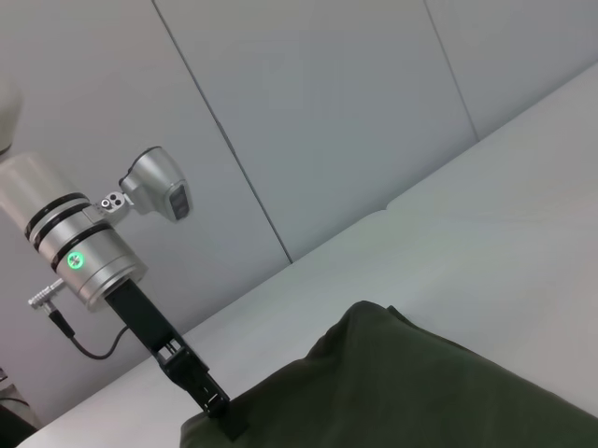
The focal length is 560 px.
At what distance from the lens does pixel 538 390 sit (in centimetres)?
35.2

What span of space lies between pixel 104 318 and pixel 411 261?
414 millimetres

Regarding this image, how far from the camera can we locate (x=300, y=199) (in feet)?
2.77

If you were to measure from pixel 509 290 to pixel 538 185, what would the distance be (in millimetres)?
229

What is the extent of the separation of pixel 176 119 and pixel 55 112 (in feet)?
0.49

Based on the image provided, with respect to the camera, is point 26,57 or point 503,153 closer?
point 26,57

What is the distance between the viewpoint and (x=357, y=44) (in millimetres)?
860

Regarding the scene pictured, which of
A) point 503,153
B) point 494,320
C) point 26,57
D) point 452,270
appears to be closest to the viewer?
point 494,320

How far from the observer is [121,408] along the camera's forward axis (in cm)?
65.1

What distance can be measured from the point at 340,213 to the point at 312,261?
0.361 feet

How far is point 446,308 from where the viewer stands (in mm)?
514

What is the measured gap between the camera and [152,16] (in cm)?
75.2

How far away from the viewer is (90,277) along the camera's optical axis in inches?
16.53

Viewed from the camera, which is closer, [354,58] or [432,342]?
[432,342]

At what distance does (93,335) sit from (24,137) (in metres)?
0.27

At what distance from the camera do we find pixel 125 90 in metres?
0.75

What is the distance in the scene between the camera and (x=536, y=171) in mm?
709

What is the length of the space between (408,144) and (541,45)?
31.0cm

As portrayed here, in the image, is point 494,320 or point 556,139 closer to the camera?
point 494,320

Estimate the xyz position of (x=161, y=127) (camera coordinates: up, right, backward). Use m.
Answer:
(0.134, -0.193, -0.766)

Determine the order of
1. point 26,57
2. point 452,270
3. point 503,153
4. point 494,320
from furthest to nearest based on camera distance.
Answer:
point 503,153
point 26,57
point 452,270
point 494,320

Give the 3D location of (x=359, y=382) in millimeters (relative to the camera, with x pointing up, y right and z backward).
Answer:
(-124, 43, -451)

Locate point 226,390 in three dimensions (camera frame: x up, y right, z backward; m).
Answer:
(-0.164, -0.078, -0.568)
